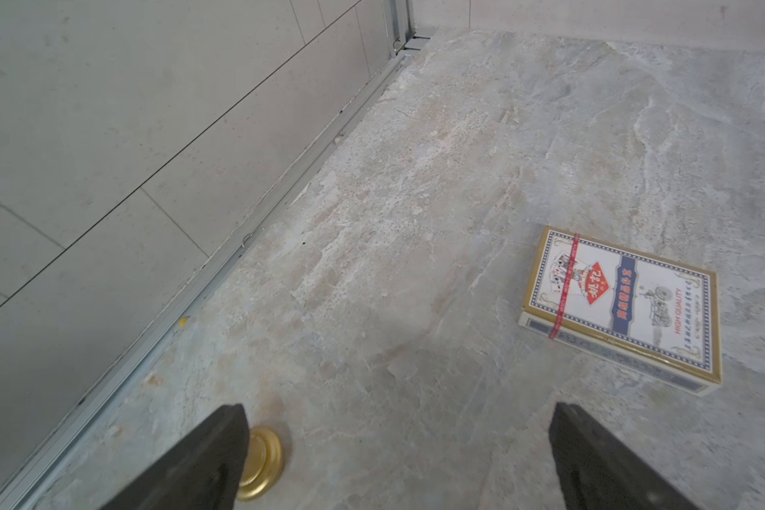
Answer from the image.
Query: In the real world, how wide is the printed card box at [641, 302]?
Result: 58 mm.
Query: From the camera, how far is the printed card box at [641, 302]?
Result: 172 mm.
